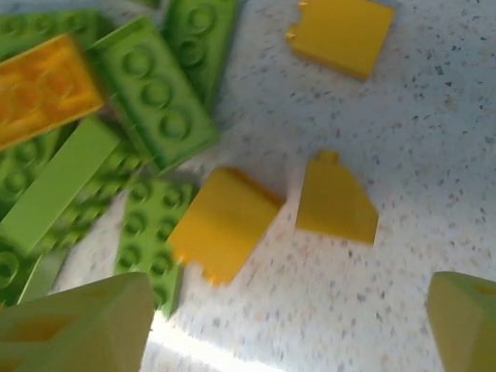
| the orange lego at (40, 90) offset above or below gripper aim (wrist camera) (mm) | 27 up |
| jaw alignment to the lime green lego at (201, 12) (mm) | 42 left; 54 up |
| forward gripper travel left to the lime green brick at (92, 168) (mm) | 69 |
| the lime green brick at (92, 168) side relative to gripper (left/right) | left |
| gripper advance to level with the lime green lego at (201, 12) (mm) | 121 |
